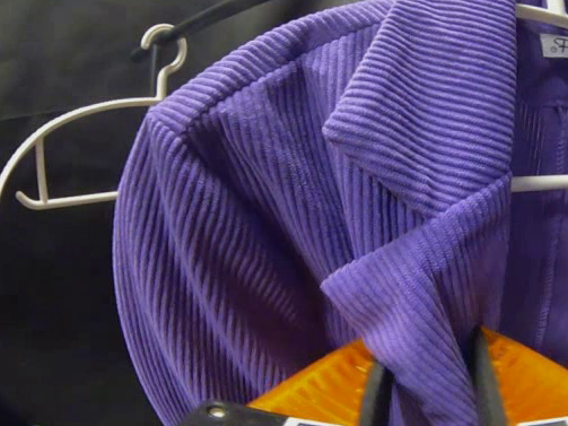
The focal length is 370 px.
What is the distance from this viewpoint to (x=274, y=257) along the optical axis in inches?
4.92

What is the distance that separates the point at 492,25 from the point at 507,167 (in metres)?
0.06

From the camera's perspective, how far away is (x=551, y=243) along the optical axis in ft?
0.45

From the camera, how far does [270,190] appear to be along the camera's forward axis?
11.4 cm

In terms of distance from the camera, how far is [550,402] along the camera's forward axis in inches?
2.49

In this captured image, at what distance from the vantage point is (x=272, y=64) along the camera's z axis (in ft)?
0.36

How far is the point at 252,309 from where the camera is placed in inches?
4.84

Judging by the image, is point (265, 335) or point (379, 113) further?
point (265, 335)

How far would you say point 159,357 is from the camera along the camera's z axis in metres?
0.14

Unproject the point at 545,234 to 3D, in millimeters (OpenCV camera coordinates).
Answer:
(123, 16, 139)

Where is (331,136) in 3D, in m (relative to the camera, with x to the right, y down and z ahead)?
(0.012, -0.023, 0.093)

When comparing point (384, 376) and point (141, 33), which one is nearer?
point (384, 376)

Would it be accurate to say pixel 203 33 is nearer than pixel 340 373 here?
No

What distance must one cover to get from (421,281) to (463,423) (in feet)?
0.18

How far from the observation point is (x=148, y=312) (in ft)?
0.40

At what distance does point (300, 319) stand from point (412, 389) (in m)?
0.05

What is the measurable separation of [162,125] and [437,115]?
0.09 meters
